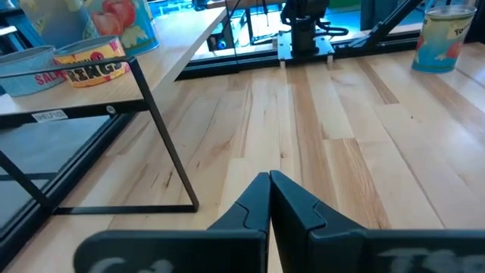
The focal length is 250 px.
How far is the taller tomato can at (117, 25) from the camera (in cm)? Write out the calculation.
Physical span ≈ 5.9 cm
Opposite edges: (98, 31), (148, 17)
Span in the image = √((148 - 98)² + (31 - 17)²) = 52 px
Depth = focal length · physical span / span in the image = 250 · 5.9 / 52 = 28.4 cm
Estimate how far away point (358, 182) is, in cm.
27.8
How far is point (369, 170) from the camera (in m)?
0.289
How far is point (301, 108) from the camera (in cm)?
42.2
